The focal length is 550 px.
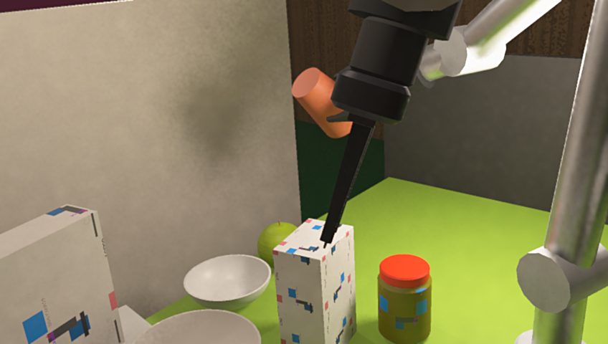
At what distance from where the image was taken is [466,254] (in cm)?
94.7

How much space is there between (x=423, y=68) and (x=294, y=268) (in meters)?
0.370

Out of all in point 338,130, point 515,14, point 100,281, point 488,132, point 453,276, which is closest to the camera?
point 515,14

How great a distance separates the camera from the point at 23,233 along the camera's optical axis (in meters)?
0.655

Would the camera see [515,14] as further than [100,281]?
No

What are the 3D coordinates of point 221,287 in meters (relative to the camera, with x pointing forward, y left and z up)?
(0.889, 0.132, -0.185)

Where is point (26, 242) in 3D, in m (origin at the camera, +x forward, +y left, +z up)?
(0.631, 0.316, -0.081)

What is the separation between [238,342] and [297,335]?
0.303 ft

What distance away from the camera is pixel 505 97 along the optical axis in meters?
1.062

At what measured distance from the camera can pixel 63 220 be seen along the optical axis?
683 millimetres

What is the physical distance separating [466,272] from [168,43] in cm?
72.7

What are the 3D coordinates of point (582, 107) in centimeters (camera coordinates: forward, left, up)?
(52.6, -26.5, 6.1)

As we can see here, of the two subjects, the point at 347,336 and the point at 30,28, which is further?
the point at 30,28

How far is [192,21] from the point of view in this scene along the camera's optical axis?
1165mm

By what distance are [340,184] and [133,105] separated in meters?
0.779

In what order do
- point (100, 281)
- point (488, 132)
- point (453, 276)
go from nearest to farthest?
point (100, 281) < point (453, 276) < point (488, 132)

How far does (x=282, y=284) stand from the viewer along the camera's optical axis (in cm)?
67.7

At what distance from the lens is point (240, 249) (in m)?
1.406

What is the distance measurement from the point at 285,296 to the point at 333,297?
0.059 metres

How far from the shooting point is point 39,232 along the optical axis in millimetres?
654

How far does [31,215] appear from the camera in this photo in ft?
3.204

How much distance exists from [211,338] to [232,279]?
0.156 meters

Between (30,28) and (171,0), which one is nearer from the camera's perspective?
(30,28)
